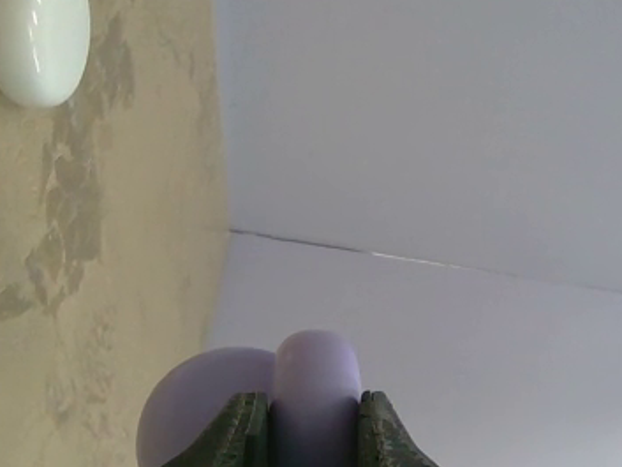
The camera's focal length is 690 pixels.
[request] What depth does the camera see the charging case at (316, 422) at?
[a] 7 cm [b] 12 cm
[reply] b
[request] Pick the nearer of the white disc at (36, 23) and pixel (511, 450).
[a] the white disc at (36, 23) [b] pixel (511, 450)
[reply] a
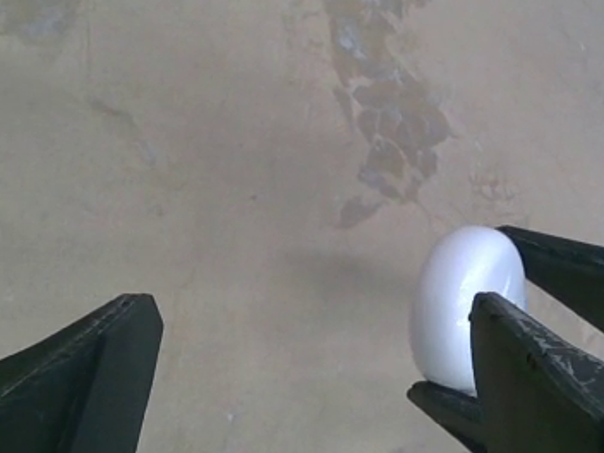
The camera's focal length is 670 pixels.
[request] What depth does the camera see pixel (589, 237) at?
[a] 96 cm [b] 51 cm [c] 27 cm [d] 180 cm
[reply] b
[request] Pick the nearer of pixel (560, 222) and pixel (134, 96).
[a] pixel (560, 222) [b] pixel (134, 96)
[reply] b
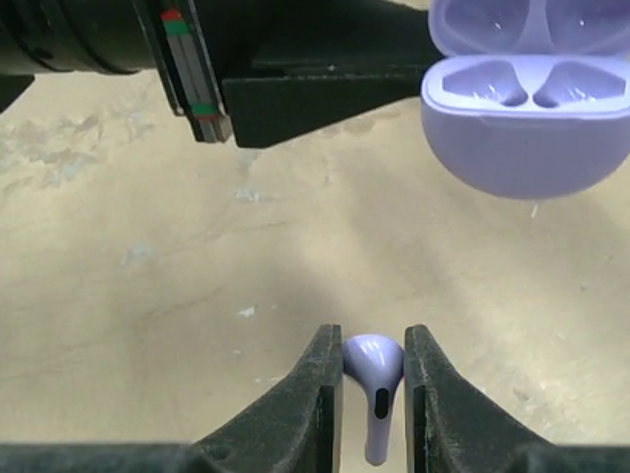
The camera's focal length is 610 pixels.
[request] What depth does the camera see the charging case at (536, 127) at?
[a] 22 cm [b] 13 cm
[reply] b
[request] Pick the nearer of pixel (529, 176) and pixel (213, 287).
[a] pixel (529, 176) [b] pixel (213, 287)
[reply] a
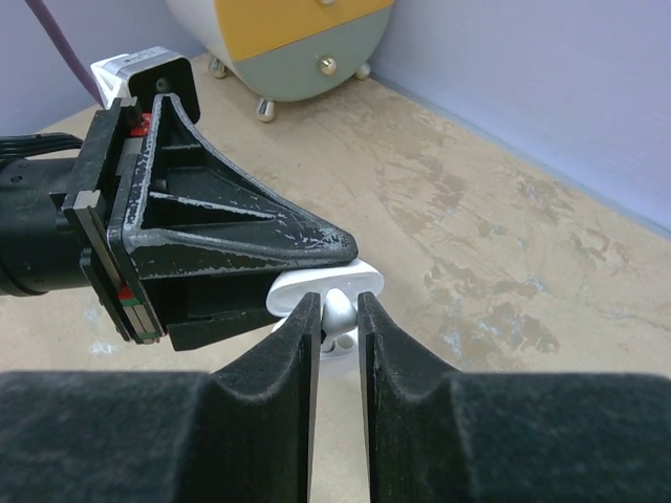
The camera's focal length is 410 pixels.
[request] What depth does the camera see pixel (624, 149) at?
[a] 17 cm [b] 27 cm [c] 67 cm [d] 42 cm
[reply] d
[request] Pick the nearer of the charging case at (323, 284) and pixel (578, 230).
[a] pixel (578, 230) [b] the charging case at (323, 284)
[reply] b
